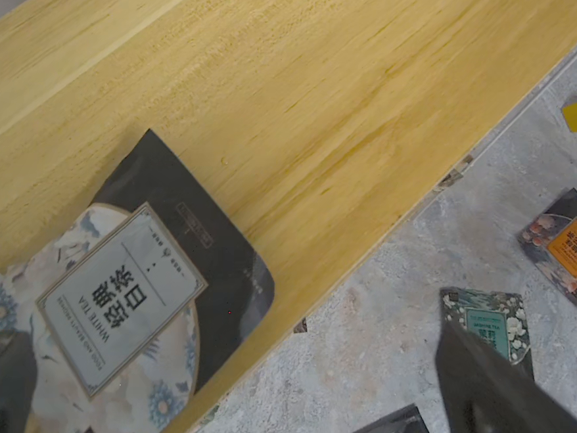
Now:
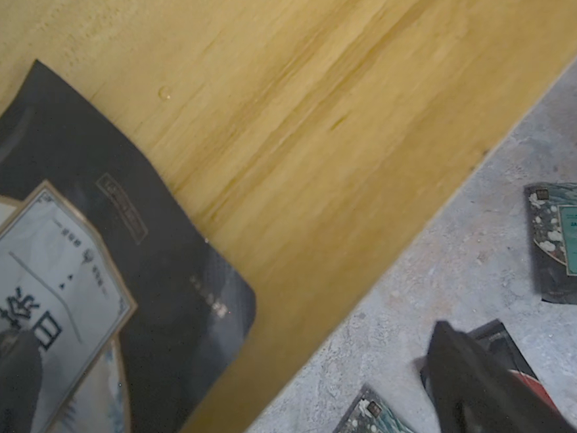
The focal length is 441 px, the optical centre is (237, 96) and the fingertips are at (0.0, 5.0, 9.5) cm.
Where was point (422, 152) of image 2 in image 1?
[367, 213]
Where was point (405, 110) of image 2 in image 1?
[360, 189]
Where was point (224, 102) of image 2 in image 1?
[260, 171]
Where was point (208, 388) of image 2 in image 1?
[249, 333]
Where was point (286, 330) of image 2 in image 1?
[289, 303]
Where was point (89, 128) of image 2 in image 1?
[178, 174]
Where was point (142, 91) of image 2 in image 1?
[210, 157]
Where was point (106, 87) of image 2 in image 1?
[188, 152]
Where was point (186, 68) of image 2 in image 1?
[239, 148]
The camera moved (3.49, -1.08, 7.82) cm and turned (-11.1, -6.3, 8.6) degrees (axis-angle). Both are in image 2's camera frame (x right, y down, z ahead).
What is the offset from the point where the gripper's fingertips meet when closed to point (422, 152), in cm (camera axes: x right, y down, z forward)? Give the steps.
Same point in image 1: (367, 213)
Lens distortion: small, but non-square pixels can throw off triangulation
Depth by eye ≈ 9.1 cm
Right of the camera = (x − centre x) × depth / focal length = (422 − 237) × 9.1 / 441 = 3.8 cm
Down from the camera = (y − centre y) × depth / focal length = (152 − 96) × 9.1 / 441 = 1.2 cm
Offset = (right, down, depth) − fingertips = (3.8, 1.2, 9.1) − (0.0, 5.0, 9.5) = (3.8, -3.8, -0.4) cm
If I closed now, would that point be between the fingertips? no
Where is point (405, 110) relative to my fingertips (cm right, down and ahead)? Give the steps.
Same point in image 1: (360, 189)
Lens distortion: small, but non-square pixels can throw off triangulation
Depth by eye ≈ 9.5 cm
Right of the camera = (x − centre x) × depth / focal length = (405 − 237) × 9.5 / 441 = 3.6 cm
Down from the camera = (y − centre y) × depth / focal length = (110 − 96) × 9.5 / 441 = 0.3 cm
Offset = (right, down, depth) − fingertips = (3.6, 0.3, 9.5) − (0.0, 5.0, 9.5) = (3.6, -4.7, 0.0) cm
If I closed now, would that point be between the fingertips? no
